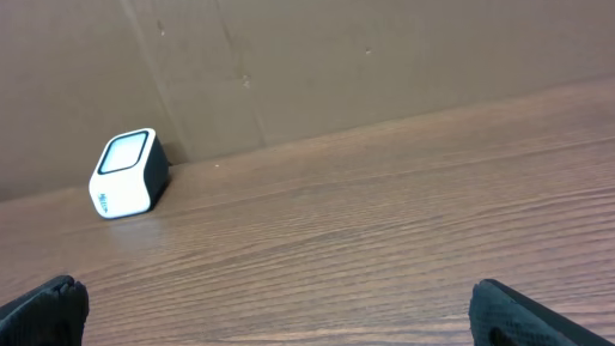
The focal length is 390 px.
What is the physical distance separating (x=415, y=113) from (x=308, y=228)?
0.29 meters

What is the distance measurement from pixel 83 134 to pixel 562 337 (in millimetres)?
778

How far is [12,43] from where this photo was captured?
61.3 centimetres

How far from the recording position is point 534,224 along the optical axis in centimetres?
35.2

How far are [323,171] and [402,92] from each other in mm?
185

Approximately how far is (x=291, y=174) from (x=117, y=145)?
0.929 feet

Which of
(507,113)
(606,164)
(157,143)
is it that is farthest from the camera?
(157,143)

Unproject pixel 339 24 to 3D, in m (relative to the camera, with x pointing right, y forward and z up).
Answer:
(0.045, 0.552, 0.214)

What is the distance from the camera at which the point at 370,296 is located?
32.8cm

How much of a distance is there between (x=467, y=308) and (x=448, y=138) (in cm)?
27.5

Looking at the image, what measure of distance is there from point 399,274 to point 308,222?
129mm

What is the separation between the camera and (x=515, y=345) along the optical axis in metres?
0.08

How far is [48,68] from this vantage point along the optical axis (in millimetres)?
629

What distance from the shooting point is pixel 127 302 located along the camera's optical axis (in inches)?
15.59

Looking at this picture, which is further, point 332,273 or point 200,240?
point 200,240

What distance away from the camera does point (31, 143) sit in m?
0.71

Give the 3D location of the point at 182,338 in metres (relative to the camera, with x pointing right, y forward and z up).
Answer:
(-0.109, 0.338, -0.144)

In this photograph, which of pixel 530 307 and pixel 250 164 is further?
pixel 250 164

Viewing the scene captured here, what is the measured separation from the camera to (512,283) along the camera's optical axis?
306 mm

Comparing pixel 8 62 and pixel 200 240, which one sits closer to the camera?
pixel 200 240

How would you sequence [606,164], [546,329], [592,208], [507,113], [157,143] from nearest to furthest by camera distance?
[546,329], [592,208], [606,164], [507,113], [157,143]

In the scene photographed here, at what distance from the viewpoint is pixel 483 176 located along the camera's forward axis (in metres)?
0.43

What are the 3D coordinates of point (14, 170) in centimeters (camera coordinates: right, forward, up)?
(-59.7, 75.3, 0.4)
